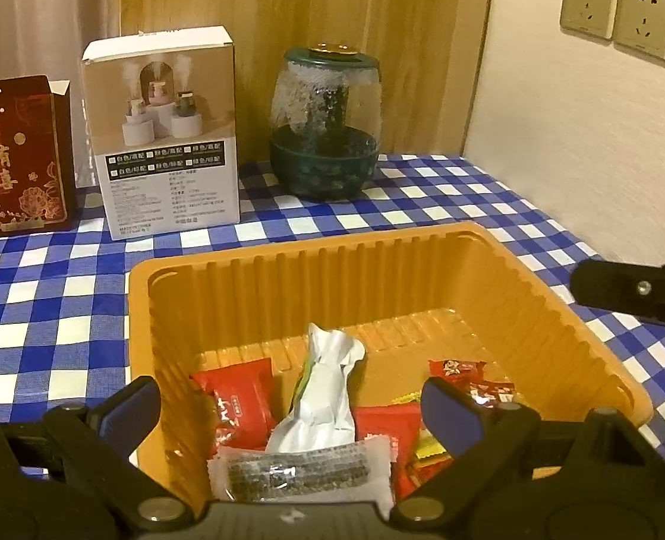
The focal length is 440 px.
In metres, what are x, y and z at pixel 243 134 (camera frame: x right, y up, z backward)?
(-0.108, 0.169, -0.525)

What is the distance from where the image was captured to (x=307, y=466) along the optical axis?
7.54 inches

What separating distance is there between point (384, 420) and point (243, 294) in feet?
0.41

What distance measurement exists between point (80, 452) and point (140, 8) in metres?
0.48

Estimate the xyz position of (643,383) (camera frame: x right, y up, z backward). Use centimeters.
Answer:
(27.5, -9.7, -30.8)

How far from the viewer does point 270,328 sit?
1.017ft

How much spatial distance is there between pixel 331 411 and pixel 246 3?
1.454ft

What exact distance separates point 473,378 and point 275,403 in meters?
0.13

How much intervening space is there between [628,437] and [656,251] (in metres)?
0.45

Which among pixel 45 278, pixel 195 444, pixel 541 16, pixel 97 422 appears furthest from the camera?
pixel 541 16

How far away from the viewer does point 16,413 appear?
0.730 feet

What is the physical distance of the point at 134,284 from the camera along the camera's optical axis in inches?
9.89

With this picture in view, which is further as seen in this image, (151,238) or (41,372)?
(151,238)

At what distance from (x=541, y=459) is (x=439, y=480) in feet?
0.10

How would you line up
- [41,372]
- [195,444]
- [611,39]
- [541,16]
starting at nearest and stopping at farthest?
[195,444]
[41,372]
[611,39]
[541,16]

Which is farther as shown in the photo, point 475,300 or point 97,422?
point 475,300

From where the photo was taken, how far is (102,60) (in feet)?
0.99

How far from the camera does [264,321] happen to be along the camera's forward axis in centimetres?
30.6

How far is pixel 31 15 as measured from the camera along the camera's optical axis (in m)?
0.90

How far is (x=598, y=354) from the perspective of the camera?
0.789 ft

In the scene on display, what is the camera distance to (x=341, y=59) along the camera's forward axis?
42.6 cm

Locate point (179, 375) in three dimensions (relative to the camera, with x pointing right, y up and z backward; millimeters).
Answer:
(-90, -63, -246)
